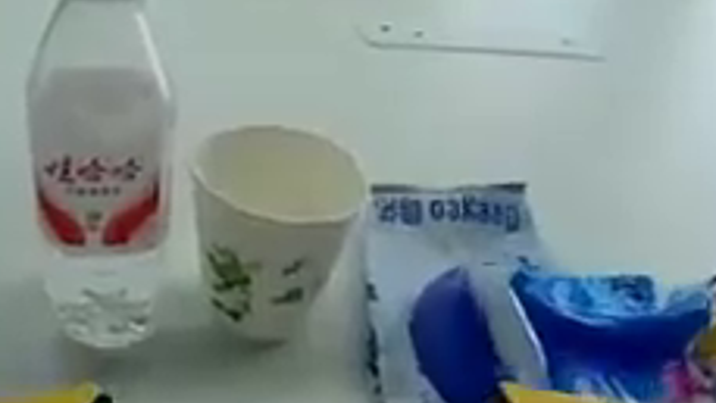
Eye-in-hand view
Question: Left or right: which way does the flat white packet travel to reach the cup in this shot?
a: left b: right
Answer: a: left

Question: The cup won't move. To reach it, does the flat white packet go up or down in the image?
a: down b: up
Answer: b: up

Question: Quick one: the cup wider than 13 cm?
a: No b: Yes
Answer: a: No

